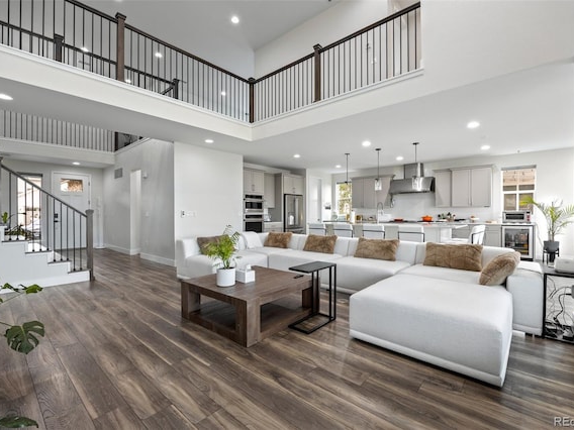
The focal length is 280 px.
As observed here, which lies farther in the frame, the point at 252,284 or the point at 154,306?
the point at 154,306

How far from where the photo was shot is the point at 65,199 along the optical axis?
8.85 m

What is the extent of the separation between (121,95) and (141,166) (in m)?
3.81

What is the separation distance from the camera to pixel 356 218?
8.26 m

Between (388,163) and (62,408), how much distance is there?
844cm

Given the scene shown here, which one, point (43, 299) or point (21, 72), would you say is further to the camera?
point (43, 299)

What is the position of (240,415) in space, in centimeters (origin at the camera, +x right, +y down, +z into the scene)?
(-28, 121, 170)

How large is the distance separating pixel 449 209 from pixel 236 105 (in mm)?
7362

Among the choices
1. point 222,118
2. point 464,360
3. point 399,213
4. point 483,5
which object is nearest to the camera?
point 464,360

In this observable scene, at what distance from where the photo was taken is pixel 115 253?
26.8 ft

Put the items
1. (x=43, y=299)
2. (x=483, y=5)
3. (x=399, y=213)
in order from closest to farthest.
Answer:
(x=483, y=5)
(x=43, y=299)
(x=399, y=213)

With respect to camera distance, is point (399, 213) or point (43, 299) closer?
point (43, 299)

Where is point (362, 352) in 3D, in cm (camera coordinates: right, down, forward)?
(65, 119, 240)

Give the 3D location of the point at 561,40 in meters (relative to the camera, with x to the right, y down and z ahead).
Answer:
(2.65, -1.68, 2.61)

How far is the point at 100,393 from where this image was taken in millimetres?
1945

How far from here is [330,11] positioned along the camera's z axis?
5.73 metres

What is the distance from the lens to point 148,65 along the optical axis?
25.3 feet

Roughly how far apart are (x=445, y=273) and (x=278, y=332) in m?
2.10

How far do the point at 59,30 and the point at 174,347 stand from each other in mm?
7580

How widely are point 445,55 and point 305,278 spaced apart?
308cm

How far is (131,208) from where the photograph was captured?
26.3 ft

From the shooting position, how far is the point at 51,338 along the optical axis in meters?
2.80

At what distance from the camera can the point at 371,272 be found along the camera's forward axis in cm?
380
